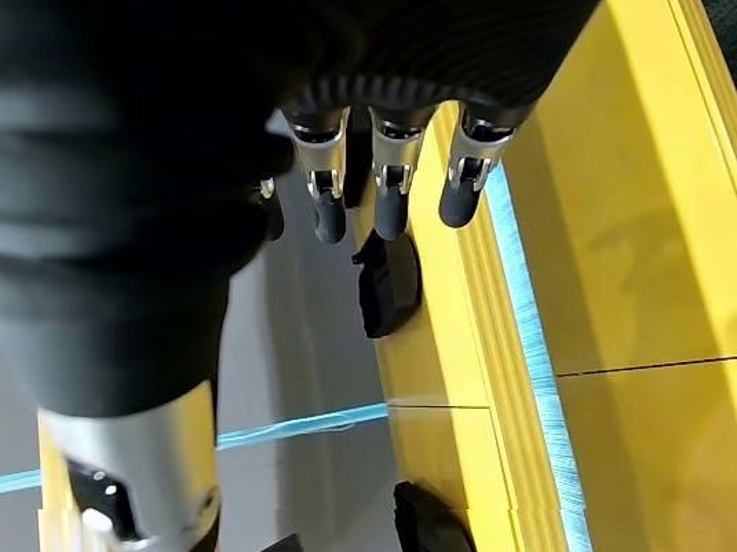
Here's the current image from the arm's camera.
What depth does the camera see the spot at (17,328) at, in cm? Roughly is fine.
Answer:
approx. 6 cm
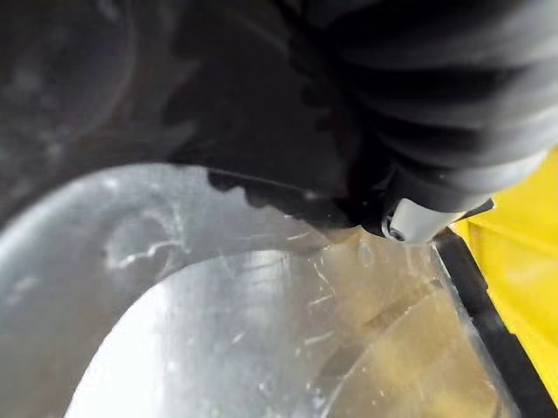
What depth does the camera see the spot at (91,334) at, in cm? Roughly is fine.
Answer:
approx. 7 cm
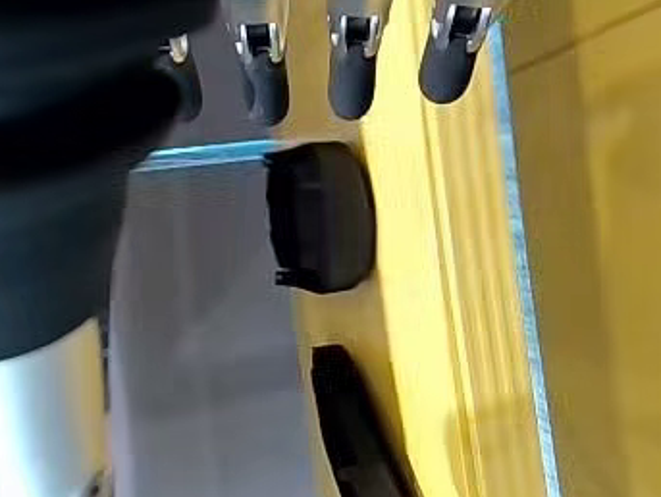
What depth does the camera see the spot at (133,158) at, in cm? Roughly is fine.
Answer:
approx. 7 cm
